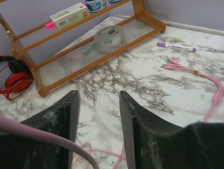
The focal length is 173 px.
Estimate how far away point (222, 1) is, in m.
0.500
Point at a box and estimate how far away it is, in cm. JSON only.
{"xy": [69, 15], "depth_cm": 52.0}
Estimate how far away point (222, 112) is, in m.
0.359
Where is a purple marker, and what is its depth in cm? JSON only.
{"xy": [176, 47], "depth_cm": 54.5}
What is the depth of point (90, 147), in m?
0.389
